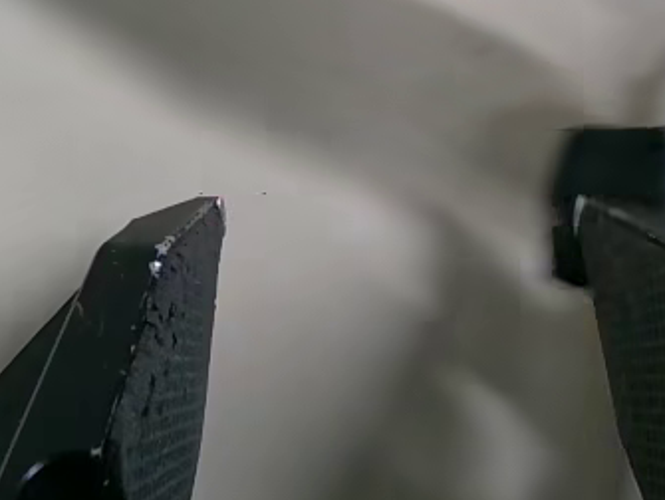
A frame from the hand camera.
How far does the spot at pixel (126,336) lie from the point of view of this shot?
0.069 m

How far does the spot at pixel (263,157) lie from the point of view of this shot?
0.125 m

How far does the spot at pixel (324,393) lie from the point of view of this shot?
0.109 m

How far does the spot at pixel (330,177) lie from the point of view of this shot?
0.126 m

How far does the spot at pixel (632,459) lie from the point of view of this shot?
0.091 m

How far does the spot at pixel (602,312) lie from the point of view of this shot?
0.100 m

